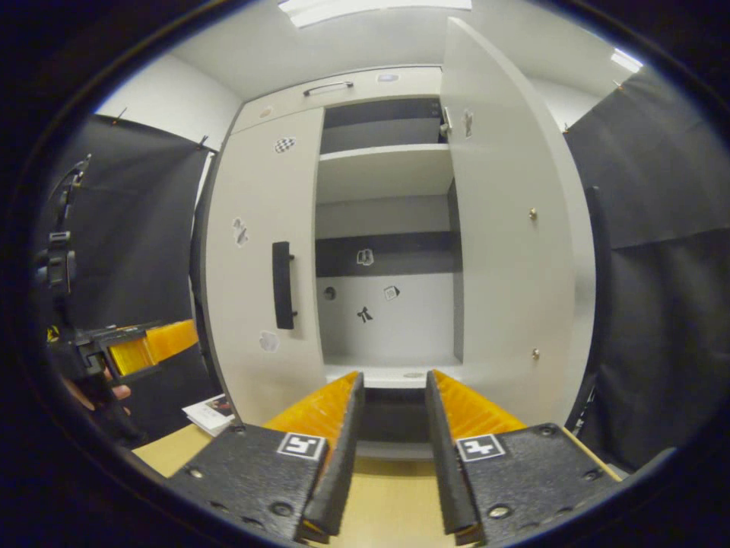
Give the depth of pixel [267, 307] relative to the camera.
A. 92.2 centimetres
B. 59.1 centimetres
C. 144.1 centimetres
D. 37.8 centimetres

D.

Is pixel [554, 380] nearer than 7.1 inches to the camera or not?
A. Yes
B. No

A.

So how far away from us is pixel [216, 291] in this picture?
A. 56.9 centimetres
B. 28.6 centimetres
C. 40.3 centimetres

C.

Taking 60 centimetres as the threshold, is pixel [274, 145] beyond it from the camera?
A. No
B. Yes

A.

